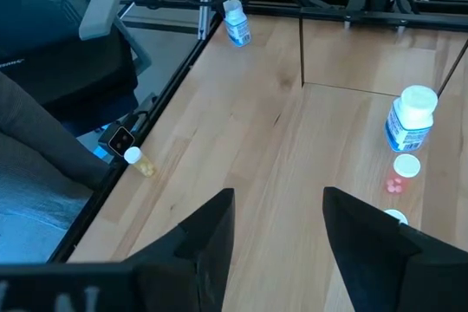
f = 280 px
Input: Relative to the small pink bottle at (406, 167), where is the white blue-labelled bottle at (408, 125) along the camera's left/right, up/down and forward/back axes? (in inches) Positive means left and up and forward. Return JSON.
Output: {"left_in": -0.7, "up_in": 2.0, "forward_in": 1.1}
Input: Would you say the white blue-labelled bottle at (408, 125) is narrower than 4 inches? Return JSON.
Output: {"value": true}
